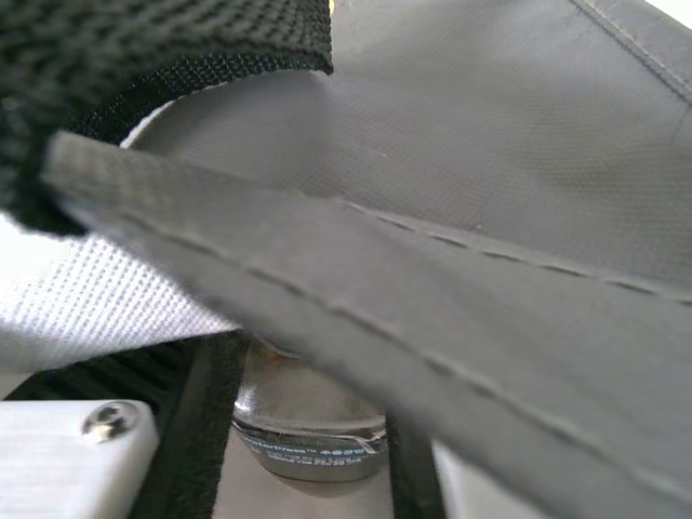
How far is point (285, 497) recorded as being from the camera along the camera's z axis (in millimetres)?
221

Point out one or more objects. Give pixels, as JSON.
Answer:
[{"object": "dark bottle", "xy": [308, 415]}]
